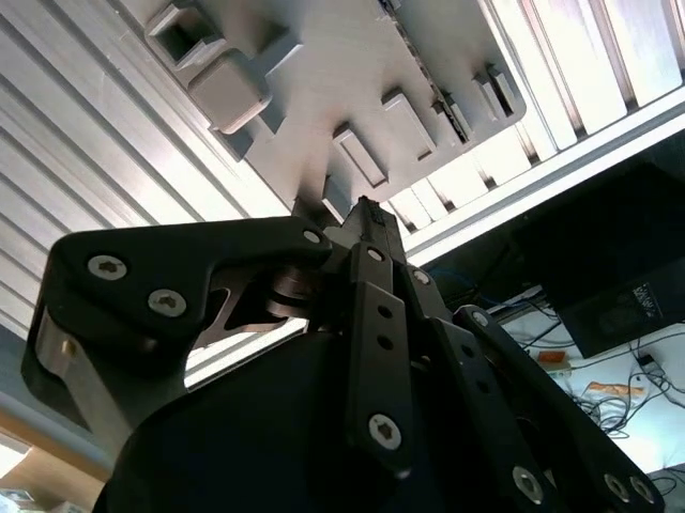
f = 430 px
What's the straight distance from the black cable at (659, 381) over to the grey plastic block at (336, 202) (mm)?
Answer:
about 1554 mm
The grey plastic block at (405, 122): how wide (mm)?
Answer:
about 22 mm
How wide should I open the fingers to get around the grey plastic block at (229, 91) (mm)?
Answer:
about 31 mm
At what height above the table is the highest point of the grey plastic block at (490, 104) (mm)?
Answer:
about 30 mm
